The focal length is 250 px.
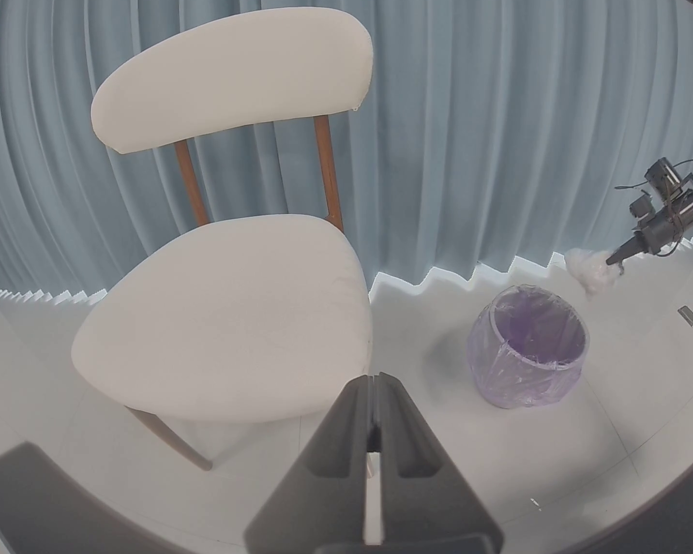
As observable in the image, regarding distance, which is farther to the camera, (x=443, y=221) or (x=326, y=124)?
(x=443, y=221)

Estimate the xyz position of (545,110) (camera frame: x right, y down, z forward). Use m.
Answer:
(0.563, -0.466, 0.482)

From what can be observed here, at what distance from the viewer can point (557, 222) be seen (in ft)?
2.387

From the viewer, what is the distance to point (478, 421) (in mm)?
517

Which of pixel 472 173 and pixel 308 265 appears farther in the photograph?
pixel 472 173

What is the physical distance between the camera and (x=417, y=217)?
711 mm

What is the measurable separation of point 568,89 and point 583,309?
0.790 meters

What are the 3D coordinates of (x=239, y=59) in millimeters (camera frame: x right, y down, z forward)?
(-186, -350, 305)

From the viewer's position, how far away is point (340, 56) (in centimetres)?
27.1

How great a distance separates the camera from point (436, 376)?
2.078 feet

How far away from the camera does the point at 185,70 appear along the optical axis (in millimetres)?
302

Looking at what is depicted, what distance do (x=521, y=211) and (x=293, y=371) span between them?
84.3cm

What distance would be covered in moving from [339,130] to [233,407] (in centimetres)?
59.2

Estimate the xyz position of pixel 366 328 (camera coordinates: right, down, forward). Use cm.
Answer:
(2.0, 5.3, 25.6)

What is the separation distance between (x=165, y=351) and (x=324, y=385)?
170mm

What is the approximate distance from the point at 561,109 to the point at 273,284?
0.982 metres

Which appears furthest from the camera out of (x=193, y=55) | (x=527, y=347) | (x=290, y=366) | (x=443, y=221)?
(x=443, y=221)

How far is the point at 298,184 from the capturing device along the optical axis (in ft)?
2.088

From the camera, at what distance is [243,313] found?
267 mm

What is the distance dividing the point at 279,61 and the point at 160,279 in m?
0.383

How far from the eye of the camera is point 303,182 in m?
0.638

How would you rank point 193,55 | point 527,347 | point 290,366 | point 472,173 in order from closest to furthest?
1. point 290,366
2. point 193,55
3. point 527,347
4. point 472,173

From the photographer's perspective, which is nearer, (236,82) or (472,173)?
(236,82)
